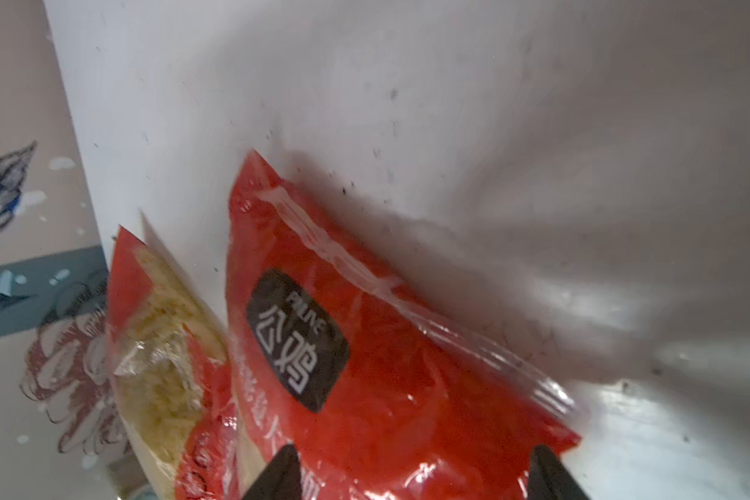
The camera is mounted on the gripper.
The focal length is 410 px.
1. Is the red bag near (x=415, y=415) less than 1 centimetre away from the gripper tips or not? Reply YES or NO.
NO
